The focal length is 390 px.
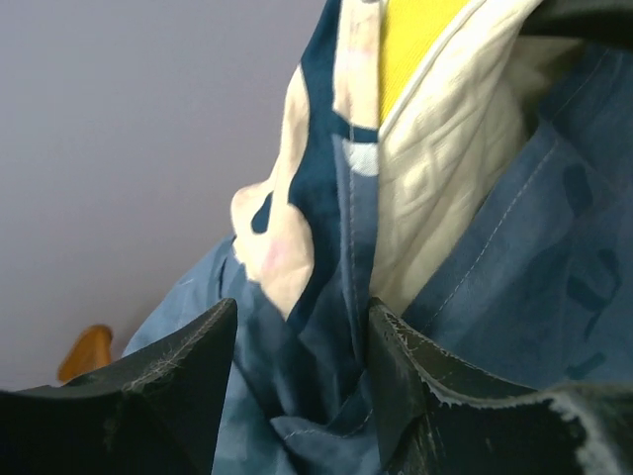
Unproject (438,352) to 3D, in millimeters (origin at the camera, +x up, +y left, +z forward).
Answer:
(-27, -28, 91)

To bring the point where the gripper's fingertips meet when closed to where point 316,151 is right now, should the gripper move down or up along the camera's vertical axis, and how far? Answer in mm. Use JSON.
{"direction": "up", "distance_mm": 55}

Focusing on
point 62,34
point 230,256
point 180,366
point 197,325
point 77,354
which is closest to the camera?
point 180,366

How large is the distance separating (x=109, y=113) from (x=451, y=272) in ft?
1.615

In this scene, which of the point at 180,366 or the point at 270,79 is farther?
the point at 270,79

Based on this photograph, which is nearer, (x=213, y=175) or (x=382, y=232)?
(x=382, y=232)

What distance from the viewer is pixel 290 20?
554 millimetres

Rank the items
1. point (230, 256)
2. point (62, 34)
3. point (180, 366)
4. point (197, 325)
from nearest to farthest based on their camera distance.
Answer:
point (180, 366)
point (197, 325)
point (230, 256)
point (62, 34)

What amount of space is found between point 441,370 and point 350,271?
54 millimetres

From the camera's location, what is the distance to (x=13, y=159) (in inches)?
17.57

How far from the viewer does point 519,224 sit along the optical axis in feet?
0.460

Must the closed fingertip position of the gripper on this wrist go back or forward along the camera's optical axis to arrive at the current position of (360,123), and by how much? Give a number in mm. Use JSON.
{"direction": "back", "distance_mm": 28}

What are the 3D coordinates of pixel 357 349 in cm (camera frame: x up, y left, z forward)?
(-3.9, -1.3, 13.7)

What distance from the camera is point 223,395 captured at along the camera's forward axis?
0.124 m

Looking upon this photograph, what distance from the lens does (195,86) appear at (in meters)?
0.524

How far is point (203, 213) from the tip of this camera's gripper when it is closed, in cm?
52.0

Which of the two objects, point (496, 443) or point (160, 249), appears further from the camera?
point (160, 249)

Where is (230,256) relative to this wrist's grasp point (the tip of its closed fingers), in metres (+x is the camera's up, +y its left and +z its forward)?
(0.018, 0.032, 0.023)

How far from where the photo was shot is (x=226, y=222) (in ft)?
2.169

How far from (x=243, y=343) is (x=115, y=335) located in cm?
59.6

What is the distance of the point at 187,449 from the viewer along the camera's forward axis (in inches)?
3.57

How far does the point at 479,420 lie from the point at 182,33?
0.556 meters

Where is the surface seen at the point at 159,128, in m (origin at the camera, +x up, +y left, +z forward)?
(0.154, 0.222, 0.524)

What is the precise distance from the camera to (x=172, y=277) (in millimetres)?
653

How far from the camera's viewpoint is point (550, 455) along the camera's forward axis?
0.038 metres

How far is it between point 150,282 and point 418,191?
60.2 cm

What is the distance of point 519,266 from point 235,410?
0.392 ft
